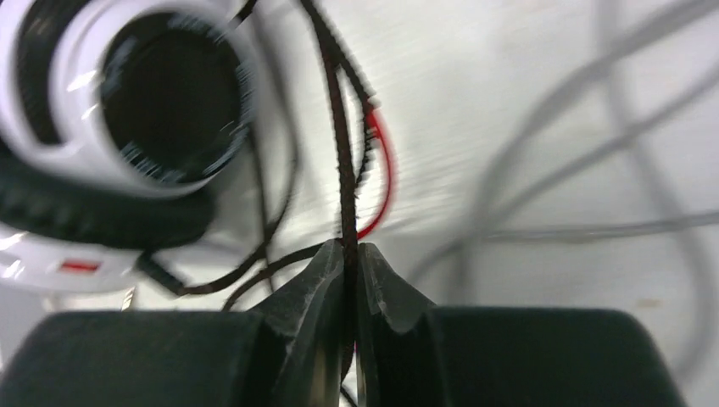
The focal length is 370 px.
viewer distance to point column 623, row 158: 14.6 cm.
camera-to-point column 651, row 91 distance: 14.2 cm.
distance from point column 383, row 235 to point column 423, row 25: 9.9 cm.
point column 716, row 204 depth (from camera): 13.7 cm.
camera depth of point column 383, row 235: 17.6 cm.
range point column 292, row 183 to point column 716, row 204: 17.8 cm.
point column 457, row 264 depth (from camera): 16.6 cm.
